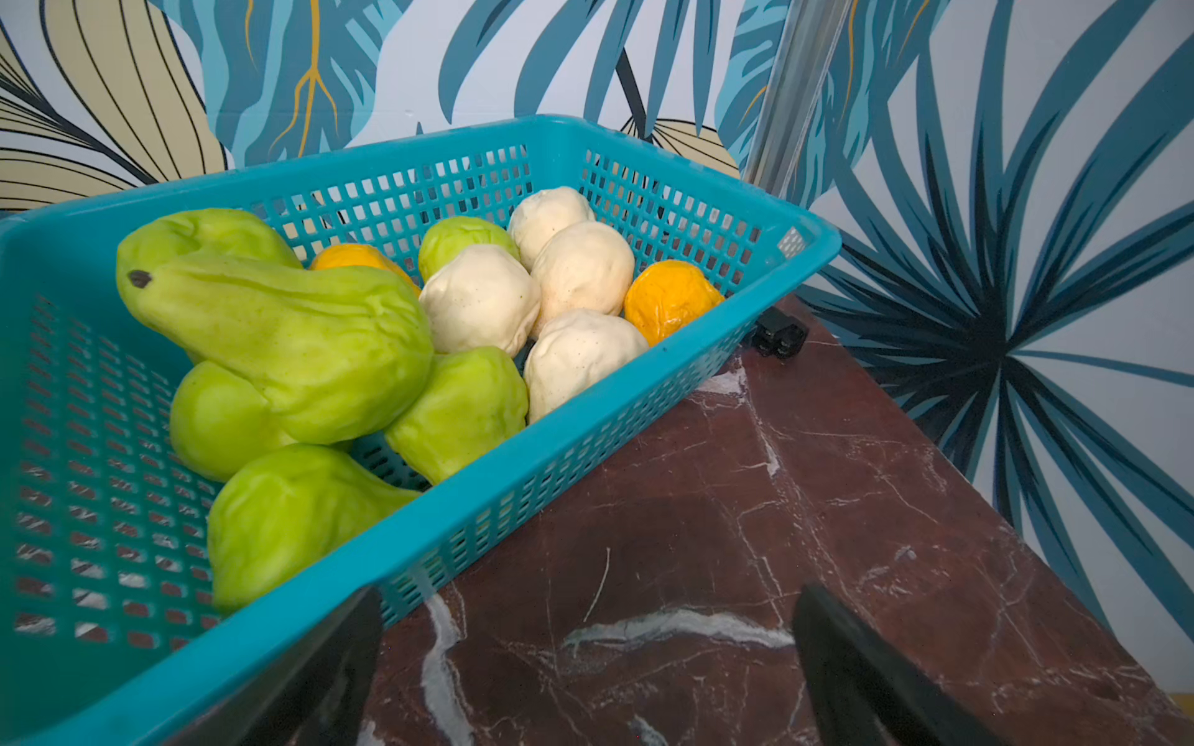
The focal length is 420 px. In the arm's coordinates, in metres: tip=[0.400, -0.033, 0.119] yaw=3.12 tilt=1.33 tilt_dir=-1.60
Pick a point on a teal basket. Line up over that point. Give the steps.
Teal basket: pixel (122, 656)
Going straight down, the gripper lands at: (575, 728)
Offset right in the picture ~ -0.128 m
Offset up in the picture ~ -0.001 m
Picture right, in the arm's axes = (cos(yaw), sin(yaw)) = (cos(3.12), sin(3.12)) = (-1.000, 0.022)
Picture up, in the arm's axes = (-sin(yaw), cos(yaw)) = (-0.022, -1.000)
Move = offset right * picture right + offset up * picture up = -0.128 * (-1.000, 0.022) + (-0.001) * (-0.022, -1.000) = (0.128, -0.002) m
New position = tip + move = (0.400, -0.033) + (0.128, -0.002) = (0.528, -0.035) m
Length of the move = sqrt(0.128**2 + (-0.002)**2) = 0.128 m
Lined up before the move (within 0.02 m)? 0.128 >= 0.02, so no
